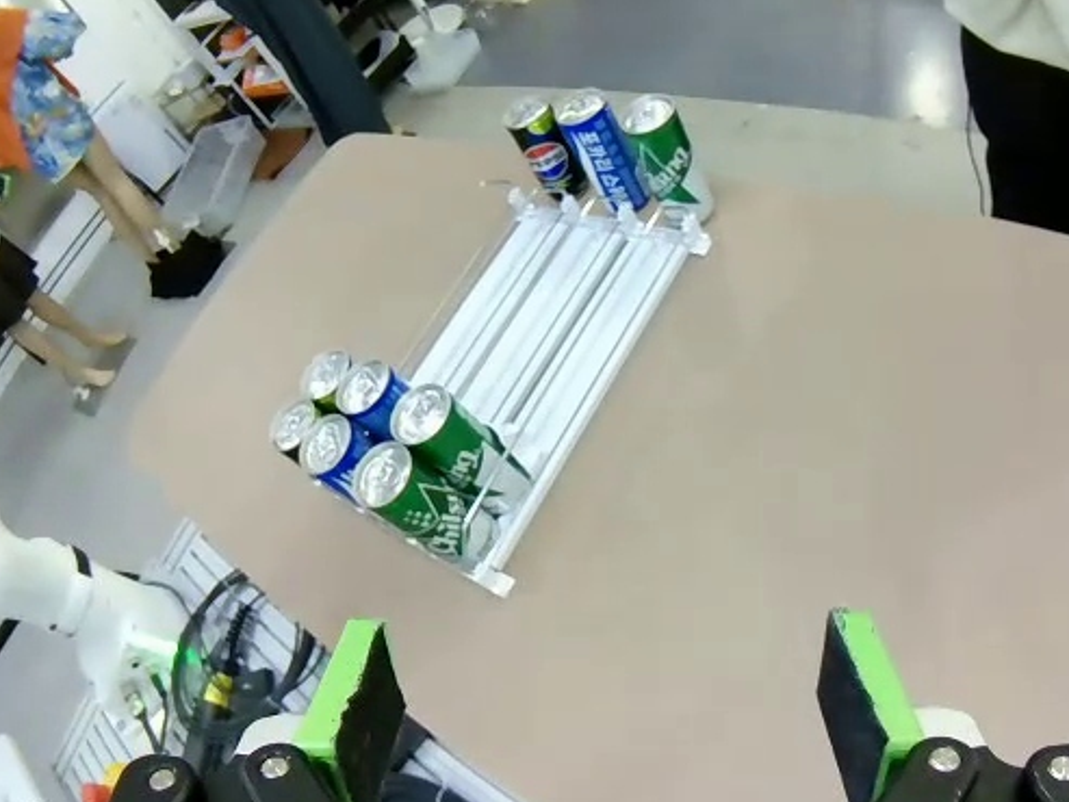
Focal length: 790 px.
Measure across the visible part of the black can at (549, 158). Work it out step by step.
True span ≈ 11.5 cm
Edges: (519, 100), (568, 194)
Span in the image = √((568 − 519)² + (194 − 100)²) = 106 px
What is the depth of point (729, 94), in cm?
227.0
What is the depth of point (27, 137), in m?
2.06
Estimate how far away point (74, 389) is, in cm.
293.1
